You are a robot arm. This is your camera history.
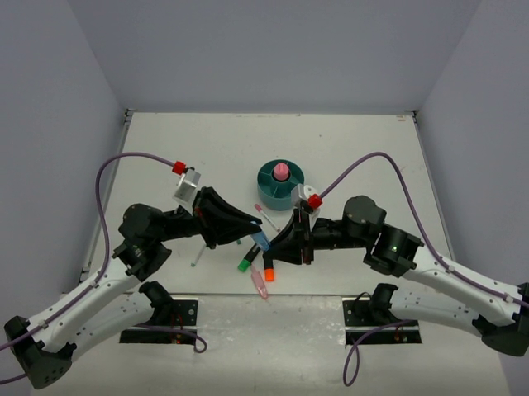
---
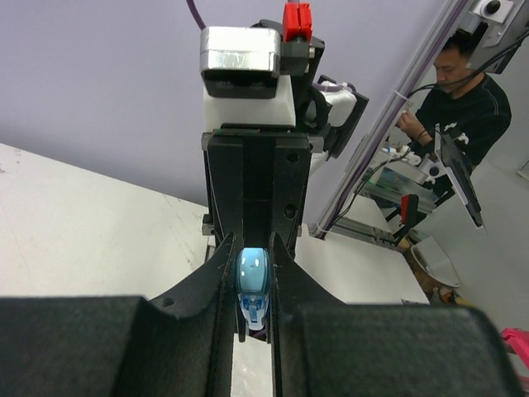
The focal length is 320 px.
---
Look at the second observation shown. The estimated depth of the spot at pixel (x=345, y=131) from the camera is 558 millimeters.
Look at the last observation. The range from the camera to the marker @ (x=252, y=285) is 123 millimeters.
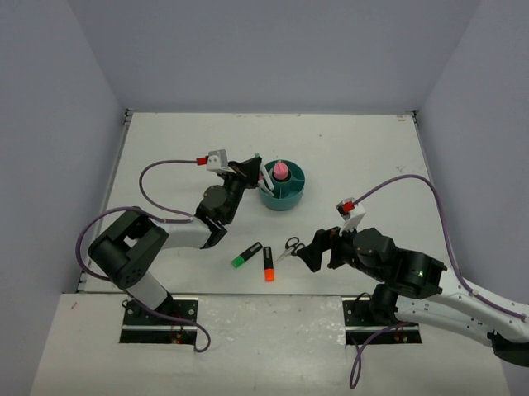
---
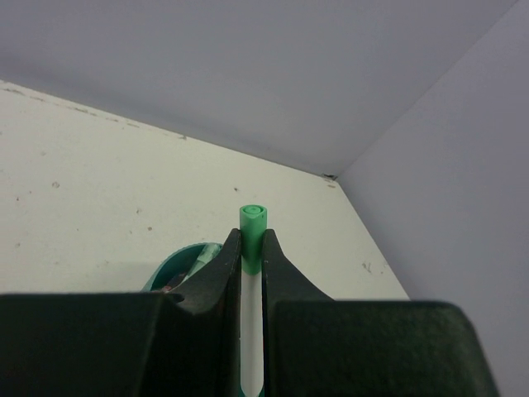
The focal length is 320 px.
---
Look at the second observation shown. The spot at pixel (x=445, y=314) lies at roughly 33 millimeters from the camera.
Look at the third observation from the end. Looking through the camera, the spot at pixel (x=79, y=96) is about 705 millimeters away.
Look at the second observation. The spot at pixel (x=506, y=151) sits 2500 millimeters from the camera.
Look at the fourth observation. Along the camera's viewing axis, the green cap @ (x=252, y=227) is 139 millimeters out.
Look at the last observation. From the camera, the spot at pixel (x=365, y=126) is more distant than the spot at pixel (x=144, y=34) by 332 millimeters.
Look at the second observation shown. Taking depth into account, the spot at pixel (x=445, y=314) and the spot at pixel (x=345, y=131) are 553 millimeters apart.
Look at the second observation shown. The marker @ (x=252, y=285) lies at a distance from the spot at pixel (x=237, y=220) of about 86 millimeters.
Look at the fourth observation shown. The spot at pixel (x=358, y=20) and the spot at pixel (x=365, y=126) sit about 278 millimeters from each other.
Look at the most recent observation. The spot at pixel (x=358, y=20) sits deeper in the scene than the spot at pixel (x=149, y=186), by 115 millimeters.
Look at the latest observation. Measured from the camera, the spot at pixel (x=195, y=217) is 441 millimeters away.
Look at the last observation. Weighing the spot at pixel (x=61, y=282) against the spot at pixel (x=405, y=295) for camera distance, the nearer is the spot at pixel (x=61, y=282).
